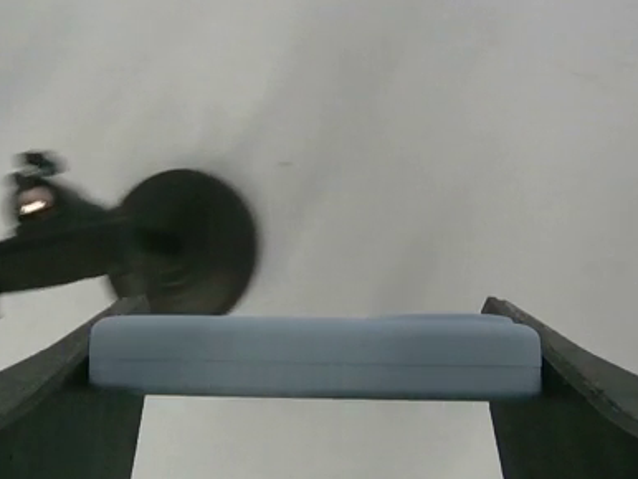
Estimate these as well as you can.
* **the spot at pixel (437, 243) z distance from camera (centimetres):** 42.2
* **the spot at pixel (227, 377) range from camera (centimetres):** 9.3
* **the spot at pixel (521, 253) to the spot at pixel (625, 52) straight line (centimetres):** 15.0
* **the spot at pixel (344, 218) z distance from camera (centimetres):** 43.5
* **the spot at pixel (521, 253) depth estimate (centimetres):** 41.1
